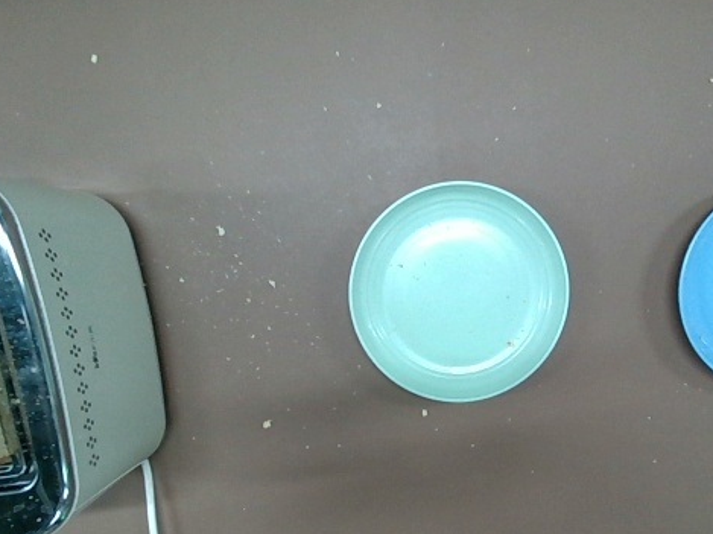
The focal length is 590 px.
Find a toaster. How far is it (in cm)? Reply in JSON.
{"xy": [41, 253], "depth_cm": 38.2}
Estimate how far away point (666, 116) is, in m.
0.54
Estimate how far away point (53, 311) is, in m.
0.39
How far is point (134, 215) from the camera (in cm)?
53.2
